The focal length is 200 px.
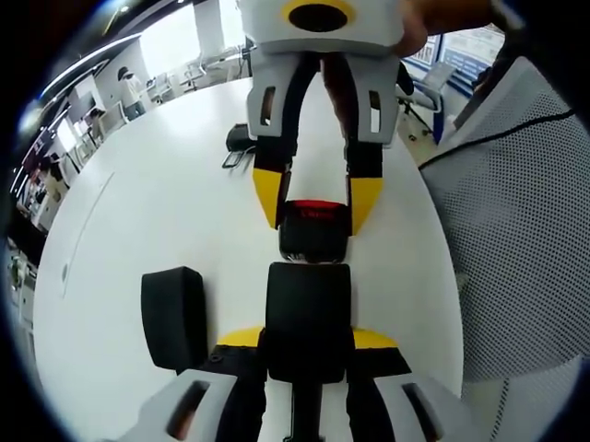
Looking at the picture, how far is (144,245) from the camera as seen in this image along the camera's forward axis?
0.540 ft

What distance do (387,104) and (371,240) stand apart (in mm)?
111

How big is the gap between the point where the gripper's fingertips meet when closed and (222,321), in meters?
0.068

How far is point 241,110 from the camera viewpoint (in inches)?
12.08

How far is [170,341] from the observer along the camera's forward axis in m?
0.096

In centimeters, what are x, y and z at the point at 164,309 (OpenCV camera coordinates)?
(-9.9, 5.3, 10.6)

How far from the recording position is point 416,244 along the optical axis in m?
0.160

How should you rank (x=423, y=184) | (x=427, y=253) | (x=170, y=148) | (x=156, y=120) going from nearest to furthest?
(x=427, y=253) < (x=423, y=184) < (x=170, y=148) < (x=156, y=120)

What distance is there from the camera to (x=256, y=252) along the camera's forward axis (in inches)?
6.29

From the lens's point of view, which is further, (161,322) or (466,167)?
(466,167)

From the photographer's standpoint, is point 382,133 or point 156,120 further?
point 156,120

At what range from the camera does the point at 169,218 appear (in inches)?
7.12

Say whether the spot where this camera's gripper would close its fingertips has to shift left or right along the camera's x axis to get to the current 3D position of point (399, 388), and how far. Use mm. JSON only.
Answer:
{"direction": "right", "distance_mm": 29}

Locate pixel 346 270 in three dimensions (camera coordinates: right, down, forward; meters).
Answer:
(0.025, 0.021, 0.111)

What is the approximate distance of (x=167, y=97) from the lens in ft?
7.743

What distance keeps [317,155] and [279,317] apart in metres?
0.189

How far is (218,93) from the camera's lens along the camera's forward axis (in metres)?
0.396

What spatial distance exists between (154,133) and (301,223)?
456mm

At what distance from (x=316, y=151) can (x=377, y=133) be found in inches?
5.18

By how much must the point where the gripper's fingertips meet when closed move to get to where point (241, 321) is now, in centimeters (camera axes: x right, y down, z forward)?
(-5.1, 0.7, 1.6)

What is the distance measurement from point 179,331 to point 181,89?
4436 millimetres

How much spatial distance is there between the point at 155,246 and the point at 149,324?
95 millimetres

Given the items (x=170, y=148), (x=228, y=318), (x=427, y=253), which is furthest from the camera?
(x=170, y=148)

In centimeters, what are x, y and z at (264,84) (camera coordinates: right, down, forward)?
(-2.6, -9.9, 9.9)

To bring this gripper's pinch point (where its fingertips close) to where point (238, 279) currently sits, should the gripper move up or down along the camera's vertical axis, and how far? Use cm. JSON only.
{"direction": "up", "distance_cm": 2.3}

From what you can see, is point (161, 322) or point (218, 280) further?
point (218, 280)

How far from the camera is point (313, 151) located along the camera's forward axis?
22.6cm
